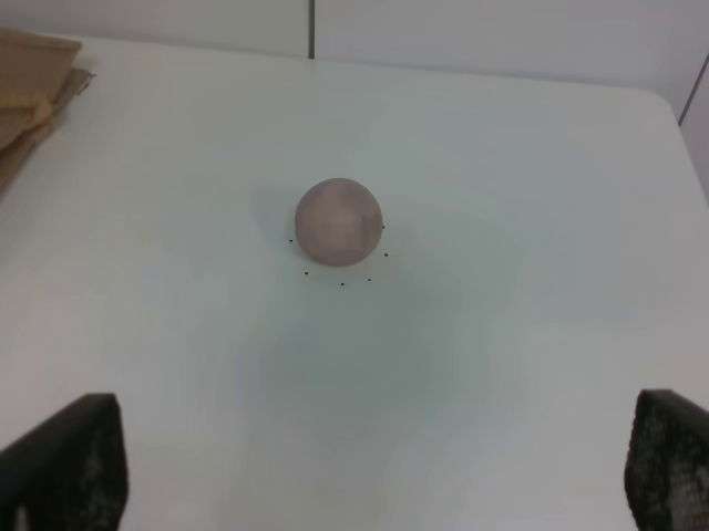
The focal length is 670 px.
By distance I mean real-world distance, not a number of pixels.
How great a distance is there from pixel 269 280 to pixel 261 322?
0.039 m

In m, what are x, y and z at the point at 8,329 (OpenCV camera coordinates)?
(-0.236, 0.043, 0.462)

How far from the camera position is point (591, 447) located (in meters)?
0.422

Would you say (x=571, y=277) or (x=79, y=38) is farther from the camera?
(x=79, y=38)

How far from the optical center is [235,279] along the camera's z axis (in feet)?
1.646

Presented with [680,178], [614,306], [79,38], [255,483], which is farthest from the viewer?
[79,38]

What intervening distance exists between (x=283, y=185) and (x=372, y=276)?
0.413 ft

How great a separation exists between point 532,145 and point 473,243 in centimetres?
15.1

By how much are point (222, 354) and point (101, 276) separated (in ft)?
0.386

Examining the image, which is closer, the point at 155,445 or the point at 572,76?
the point at 155,445

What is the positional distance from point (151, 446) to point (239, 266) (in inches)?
6.04

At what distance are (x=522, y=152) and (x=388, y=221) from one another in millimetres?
162

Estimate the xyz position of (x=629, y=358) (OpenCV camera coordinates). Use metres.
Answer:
(0.188, 0.064, 0.470)

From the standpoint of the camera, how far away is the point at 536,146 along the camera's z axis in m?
0.631

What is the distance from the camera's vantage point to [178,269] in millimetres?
506

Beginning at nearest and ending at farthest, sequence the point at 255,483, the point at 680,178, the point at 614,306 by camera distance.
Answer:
the point at 255,483 → the point at 614,306 → the point at 680,178

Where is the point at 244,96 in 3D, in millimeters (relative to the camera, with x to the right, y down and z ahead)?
(-110, -167, 664)

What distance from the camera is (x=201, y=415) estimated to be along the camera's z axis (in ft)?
1.393

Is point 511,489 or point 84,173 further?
point 84,173

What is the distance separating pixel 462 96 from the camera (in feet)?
2.245

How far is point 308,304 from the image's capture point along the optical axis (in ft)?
1.603

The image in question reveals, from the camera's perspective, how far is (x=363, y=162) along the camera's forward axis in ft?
1.980

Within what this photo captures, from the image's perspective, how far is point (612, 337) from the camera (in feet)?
1.579
